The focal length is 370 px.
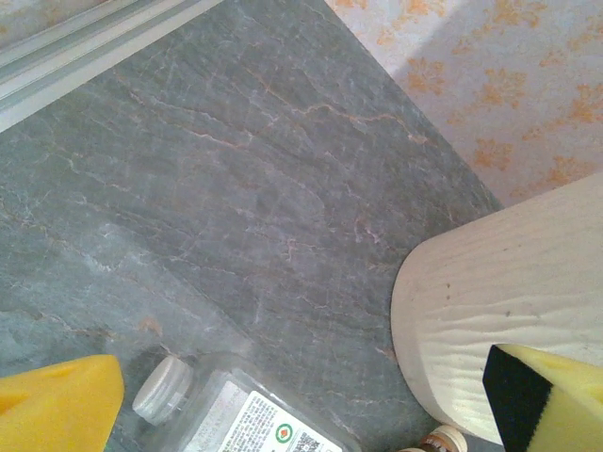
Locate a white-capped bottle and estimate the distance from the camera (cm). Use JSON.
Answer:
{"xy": [240, 414], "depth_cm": 24.2}

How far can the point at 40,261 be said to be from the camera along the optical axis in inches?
10.04

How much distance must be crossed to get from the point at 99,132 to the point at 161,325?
0.16m

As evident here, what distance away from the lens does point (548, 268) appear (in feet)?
0.84

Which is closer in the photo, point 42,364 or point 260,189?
point 42,364

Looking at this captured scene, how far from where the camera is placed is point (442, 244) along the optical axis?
38.1cm

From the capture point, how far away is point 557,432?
0.07 meters

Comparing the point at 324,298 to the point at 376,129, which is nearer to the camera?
the point at 324,298

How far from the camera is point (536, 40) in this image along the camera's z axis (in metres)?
0.39

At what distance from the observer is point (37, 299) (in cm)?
24.9

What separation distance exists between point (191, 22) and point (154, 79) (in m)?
0.08

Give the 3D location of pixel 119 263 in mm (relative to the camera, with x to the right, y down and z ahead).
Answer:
(-134, 27, 278)

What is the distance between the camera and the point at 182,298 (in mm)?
294

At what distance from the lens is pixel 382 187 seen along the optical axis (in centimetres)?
43.5

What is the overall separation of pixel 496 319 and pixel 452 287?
0.165ft

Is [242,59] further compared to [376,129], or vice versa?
[376,129]

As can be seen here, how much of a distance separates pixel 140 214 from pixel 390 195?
0.28 m

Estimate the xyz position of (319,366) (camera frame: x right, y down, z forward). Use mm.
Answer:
(21, 127, 335)
